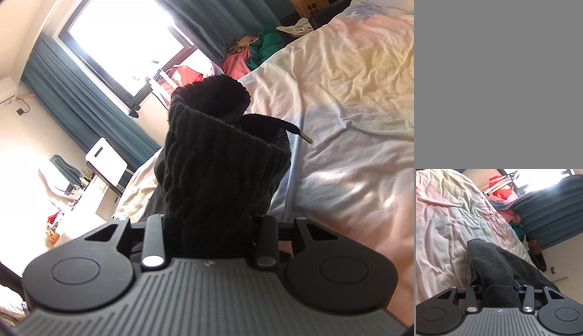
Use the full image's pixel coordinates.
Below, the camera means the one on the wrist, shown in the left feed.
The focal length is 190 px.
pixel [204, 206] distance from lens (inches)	3.0
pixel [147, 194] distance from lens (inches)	24.6
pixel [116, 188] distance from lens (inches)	56.8
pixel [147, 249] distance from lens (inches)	2.5
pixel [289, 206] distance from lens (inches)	10.2
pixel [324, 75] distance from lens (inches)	16.3
